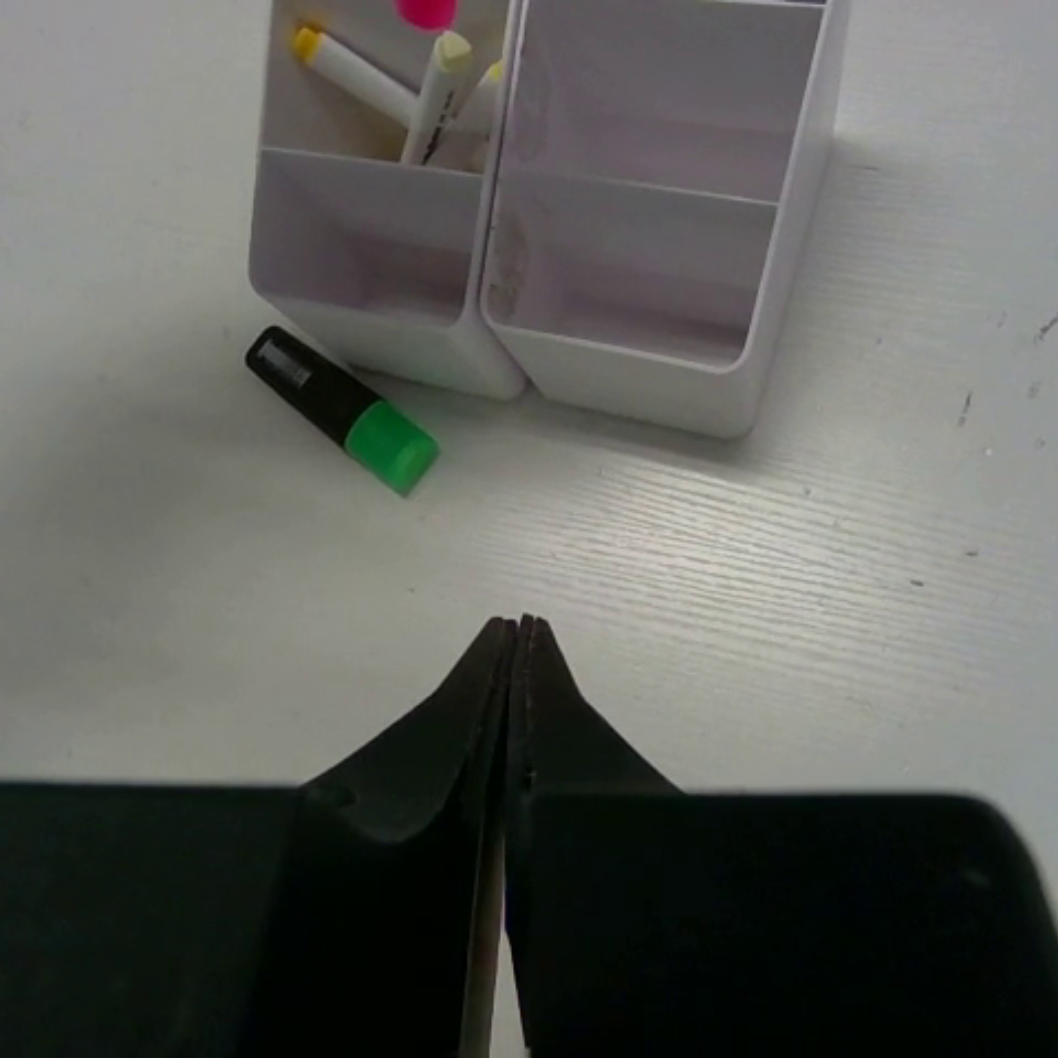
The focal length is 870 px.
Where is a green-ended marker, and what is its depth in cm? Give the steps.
Position in the image: (322, 391)
Opposite edges: (322, 430), (360, 382)
Apparent size = √((360 - 322)² + (430 - 382)²) = 61 px
Physical size ≈ 2.7 cm
Depth = focal length × physical size / apparent size = 870 × 2.7 / 61 = 38.5 cm
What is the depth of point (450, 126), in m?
0.316
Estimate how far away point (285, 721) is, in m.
0.359
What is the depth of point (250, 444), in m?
0.394
